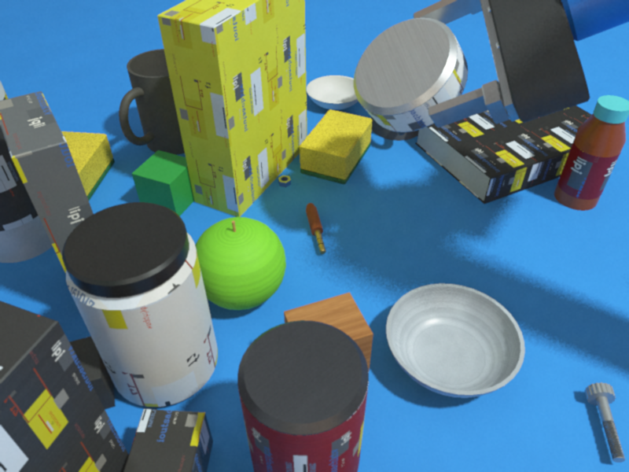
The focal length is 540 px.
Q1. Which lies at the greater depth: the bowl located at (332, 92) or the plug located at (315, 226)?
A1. the bowl

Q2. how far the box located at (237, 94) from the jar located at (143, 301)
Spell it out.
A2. two hundred thirty-five millimetres

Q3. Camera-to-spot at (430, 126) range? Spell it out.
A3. six hundred twenty-eight millimetres

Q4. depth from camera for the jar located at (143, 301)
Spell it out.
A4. three hundred twenty-three millimetres

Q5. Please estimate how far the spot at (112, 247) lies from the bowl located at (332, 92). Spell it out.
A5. four hundred ninety-one millimetres

